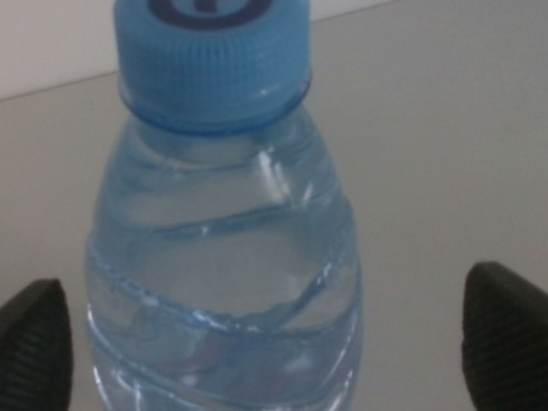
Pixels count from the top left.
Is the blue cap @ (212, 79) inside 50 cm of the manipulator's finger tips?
yes
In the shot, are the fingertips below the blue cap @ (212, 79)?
yes
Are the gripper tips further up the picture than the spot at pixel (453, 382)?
yes
